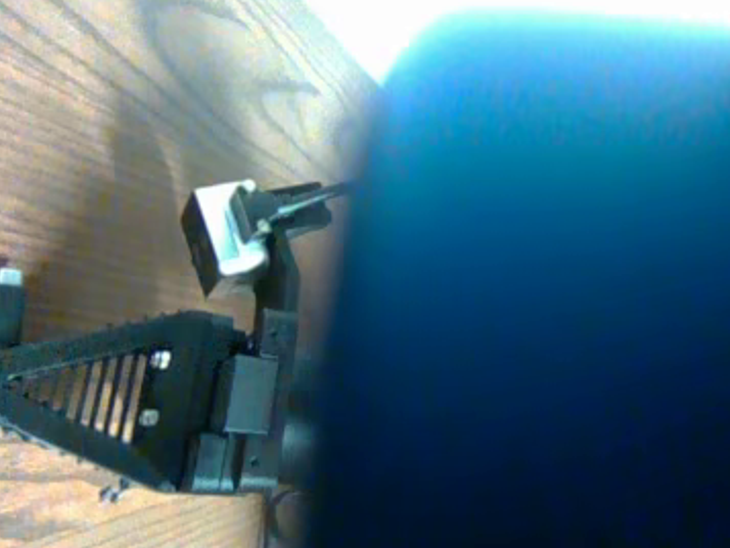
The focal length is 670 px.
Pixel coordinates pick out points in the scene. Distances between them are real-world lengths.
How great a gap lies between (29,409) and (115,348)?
1.29 inches

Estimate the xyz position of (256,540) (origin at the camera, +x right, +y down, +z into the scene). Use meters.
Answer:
(-0.066, 0.169, 0.445)

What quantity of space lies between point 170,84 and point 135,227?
0.084 meters

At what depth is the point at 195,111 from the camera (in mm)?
398

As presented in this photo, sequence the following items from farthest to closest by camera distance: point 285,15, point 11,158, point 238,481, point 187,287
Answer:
point 285,15, point 187,287, point 11,158, point 238,481

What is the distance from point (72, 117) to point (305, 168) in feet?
0.754

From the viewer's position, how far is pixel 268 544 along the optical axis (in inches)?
17.81

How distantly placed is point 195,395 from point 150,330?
3.0 centimetres

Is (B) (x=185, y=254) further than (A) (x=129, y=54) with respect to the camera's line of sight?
Yes

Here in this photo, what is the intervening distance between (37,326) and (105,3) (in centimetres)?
15.5

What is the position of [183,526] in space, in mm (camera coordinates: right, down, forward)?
(-94, 133, 376)

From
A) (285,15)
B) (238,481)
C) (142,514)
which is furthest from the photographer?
(285,15)

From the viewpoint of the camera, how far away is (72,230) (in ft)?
1.024

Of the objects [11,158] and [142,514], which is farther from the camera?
[142,514]

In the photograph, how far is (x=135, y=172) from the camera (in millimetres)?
351

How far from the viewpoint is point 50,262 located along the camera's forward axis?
30.2 cm

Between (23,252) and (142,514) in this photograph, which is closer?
(23,252)

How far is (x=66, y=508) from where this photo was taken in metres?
0.306

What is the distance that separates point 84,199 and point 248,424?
146 mm

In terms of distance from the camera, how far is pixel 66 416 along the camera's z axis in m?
0.255

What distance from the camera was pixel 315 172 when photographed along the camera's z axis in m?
0.543

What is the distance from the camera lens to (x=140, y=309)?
1.149 ft

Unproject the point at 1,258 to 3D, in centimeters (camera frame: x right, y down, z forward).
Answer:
(-13.6, -0.6, 27.9)
